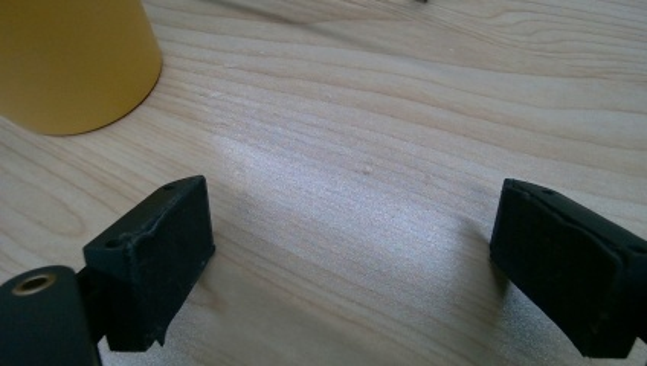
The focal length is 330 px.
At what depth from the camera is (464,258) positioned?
99 millimetres

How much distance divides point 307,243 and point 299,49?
0.271ft

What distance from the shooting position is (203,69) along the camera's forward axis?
0.133m

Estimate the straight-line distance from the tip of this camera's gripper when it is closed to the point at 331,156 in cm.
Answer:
1.7

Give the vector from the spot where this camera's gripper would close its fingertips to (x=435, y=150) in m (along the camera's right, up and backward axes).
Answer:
(0.031, 0.018, -0.004)

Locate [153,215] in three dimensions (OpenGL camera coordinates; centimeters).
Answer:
(-3.3, -0.6, -6.4)

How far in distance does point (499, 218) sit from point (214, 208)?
8.4cm

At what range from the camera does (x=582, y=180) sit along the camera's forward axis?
110mm

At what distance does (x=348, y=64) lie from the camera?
134 mm

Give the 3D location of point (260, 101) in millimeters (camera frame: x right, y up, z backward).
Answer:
(-24, 31, -126)

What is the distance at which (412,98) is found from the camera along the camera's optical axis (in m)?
0.126

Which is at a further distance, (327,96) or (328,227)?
(327,96)

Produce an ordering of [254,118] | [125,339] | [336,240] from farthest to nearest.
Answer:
[254,118], [336,240], [125,339]

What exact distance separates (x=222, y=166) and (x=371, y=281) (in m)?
0.062

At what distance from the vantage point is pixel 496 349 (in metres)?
0.088

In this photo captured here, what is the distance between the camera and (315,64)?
5.28 inches

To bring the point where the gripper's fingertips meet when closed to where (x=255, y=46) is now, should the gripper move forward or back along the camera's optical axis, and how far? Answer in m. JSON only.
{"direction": "forward", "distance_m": 0.026}

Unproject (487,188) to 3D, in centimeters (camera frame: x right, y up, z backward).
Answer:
(5.4, -0.2, -10.9)

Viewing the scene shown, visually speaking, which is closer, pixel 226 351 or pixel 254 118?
pixel 226 351

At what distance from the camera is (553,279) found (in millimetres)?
70

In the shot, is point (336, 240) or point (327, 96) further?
point (327, 96)

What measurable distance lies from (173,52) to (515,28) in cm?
14.7

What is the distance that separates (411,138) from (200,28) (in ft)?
0.336

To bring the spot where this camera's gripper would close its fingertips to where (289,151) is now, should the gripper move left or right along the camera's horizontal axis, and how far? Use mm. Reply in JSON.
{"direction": "left", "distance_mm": 21}

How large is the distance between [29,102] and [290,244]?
0.299 feet

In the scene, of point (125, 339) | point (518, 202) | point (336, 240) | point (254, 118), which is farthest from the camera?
point (254, 118)

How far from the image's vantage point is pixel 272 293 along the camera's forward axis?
0.311 ft
